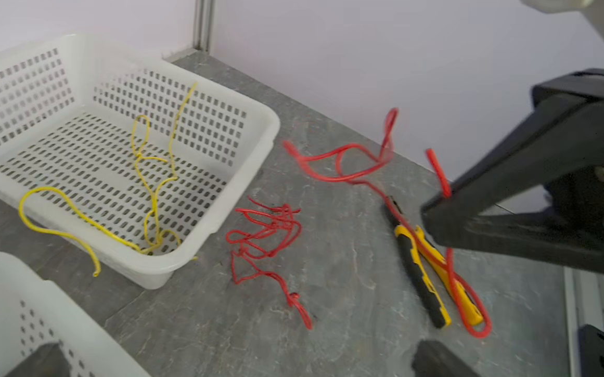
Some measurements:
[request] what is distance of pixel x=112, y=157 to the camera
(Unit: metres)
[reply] 0.437 m
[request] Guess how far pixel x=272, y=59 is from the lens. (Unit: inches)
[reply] 28.7 in
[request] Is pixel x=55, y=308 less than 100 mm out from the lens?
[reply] no
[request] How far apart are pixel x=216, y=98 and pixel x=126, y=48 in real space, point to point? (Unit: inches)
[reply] 6.0 in
